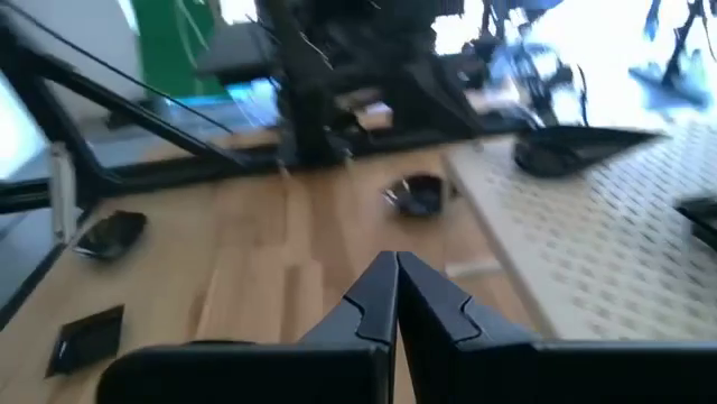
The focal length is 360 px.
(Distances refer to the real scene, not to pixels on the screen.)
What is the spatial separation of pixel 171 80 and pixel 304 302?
3.084 metres

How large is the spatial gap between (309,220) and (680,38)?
3.364 m

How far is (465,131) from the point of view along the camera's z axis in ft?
0.953

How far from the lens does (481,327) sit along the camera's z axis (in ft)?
0.204

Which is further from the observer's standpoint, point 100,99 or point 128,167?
point 128,167

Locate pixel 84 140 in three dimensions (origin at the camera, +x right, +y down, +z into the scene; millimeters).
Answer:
(-431, -94, 550)

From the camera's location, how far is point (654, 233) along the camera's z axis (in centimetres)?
20.6

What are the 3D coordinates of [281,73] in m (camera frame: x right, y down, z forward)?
(-0.119, -0.182, 0.514)

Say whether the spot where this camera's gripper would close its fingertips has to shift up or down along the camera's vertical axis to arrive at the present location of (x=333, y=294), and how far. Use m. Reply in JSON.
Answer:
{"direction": "down", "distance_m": 0.081}

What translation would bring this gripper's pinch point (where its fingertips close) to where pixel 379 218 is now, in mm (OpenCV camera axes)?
(8, 3, 375)

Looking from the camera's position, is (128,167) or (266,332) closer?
(266,332)

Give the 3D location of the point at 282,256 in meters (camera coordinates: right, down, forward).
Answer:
(-0.101, 0.067, 0.446)

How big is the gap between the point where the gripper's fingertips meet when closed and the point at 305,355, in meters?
0.077

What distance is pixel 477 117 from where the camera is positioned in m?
0.289

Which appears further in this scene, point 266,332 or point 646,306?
point 266,332

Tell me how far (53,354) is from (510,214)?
449 mm

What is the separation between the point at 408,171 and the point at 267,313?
300 mm

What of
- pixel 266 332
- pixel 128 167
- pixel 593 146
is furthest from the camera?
pixel 128 167

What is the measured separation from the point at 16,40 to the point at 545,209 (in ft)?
2.080

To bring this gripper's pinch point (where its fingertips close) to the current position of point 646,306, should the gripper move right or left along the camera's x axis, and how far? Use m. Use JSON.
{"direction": "right", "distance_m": 0.124}

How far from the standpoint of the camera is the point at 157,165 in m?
0.628

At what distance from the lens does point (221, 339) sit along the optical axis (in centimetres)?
36.2

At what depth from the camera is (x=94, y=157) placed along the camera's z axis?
0.568 metres

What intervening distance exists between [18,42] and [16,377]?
0.399 m

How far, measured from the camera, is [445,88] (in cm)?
29.9

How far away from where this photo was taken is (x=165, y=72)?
2834 mm

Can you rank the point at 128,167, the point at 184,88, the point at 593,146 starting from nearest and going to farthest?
the point at 593,146, the point at 128,167, the point at 184,88
